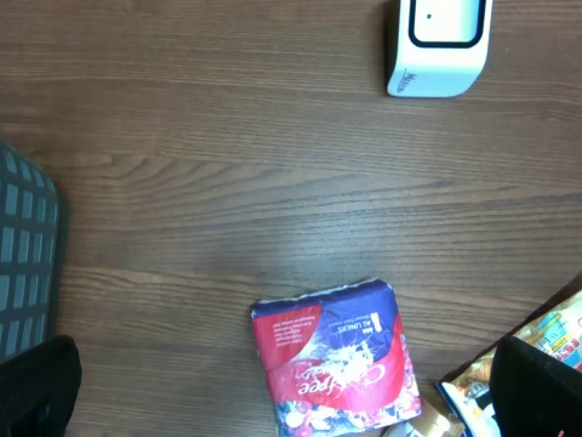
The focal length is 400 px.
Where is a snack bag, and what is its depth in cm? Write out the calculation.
Pixel: (330, 335)
Endpoints: (267, 374), (405, 347)
Size in the image = sqrt((405 - 267)**2 + (374 - 347)**2) = 141 px
Actual size ~ 12.7 cm
Distance = focal length * actual size / size in the image = 400 * 12.7 / 141 = 36.0 cm
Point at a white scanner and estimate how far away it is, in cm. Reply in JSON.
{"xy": [438, 29], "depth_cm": 38.1}
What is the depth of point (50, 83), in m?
0.447
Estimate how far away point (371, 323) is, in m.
0.356
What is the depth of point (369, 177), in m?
0.432
